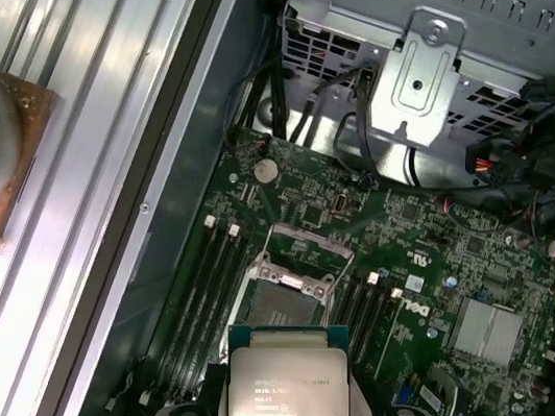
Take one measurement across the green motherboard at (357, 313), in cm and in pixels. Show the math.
Real size: about 30.2 cm
Endpoints: (184, 254), (539, 376)
Apparent size = sqrt((539 - 184)^2 + (376 - 254)^2) = 375 px
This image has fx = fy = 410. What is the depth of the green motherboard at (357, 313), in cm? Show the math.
Depth = focal length * real size / apparent size = 410 * 30.2 / 375 = 33.0 cm
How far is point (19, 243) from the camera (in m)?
0.37
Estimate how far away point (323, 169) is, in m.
0.34
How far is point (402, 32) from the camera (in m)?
0.27
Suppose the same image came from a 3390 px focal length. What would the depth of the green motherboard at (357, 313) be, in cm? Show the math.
Depth = focal length * real size / apparent size = 3390 * 30.2 / 375 = 273.0 cm
